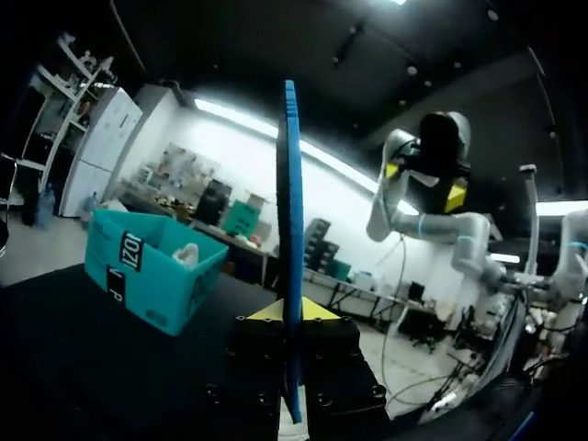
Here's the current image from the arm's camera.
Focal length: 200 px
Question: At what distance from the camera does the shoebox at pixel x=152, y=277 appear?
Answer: Approximately 26.9 centimetres

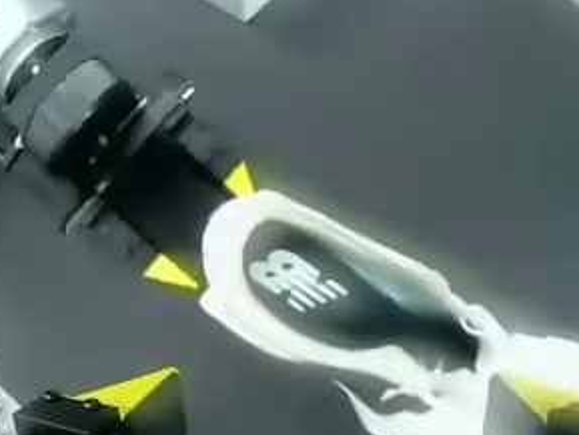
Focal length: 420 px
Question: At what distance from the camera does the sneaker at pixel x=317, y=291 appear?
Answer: Approximately 27.8 centimetres

